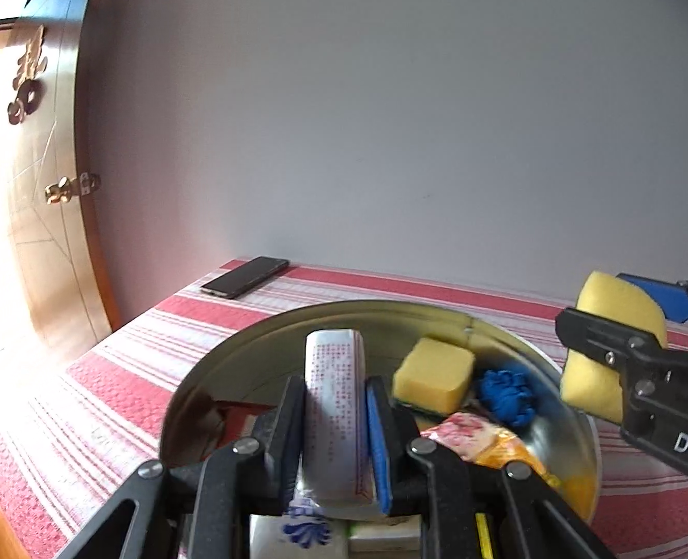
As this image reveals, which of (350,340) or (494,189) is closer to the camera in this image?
(350,340)

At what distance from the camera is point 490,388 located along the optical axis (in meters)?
0.223

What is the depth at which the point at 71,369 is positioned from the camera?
0.264 meters

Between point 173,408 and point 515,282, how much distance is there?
1.673 feet

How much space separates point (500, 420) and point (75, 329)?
43.83 inches

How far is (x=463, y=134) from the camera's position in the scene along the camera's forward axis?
1.390 ft

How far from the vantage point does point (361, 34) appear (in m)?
0.403

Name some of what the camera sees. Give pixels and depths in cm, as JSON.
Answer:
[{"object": "striped cloth", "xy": [85, 408], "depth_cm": 21.4}, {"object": "metal basin", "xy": [447, 315], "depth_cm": 27.5}, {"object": "white packet", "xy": [335, 408], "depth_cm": 10.4}]

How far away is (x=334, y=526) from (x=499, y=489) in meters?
0.105

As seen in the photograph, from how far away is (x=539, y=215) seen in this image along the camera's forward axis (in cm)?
42.9

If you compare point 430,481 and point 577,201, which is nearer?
point 430,481

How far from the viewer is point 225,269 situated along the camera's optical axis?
0.557m

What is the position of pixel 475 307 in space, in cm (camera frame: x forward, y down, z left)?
(42.5, 3.7, -18.8)

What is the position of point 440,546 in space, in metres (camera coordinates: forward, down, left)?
(0.042, 0.049, -0.019)

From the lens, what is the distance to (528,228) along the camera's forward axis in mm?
442

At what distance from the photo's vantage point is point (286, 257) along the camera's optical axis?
1.941ft

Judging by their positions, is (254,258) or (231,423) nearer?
(231,423)

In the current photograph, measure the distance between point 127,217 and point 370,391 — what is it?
0.844 meters
